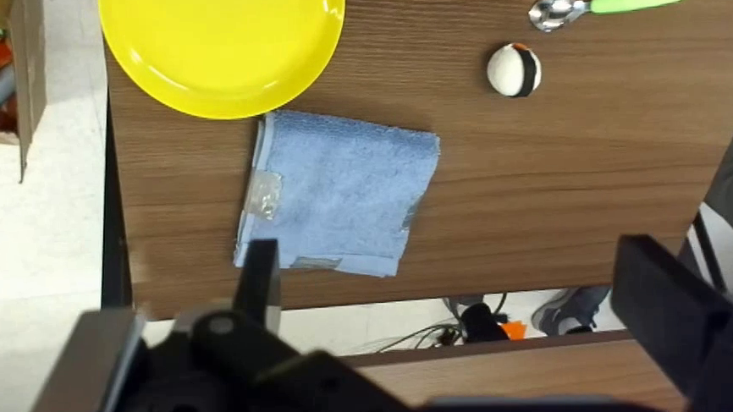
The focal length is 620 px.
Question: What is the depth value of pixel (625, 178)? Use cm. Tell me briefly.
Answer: I'd estimate 66.3 centimetres.

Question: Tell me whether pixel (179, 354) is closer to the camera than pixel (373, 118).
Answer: Yes.

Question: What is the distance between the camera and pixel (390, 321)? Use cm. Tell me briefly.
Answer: About 165.6 centimetres.

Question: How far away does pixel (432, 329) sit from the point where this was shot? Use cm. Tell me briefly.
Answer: Estimated at 170.8 centimetres.

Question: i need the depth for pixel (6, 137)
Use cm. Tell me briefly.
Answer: Approximately 95.8 centimetres.

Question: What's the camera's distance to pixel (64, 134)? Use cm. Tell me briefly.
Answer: Maybe 119.6 centimetres.

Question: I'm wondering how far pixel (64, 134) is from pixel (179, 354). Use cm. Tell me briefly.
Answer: roughly 123.4 centimetres

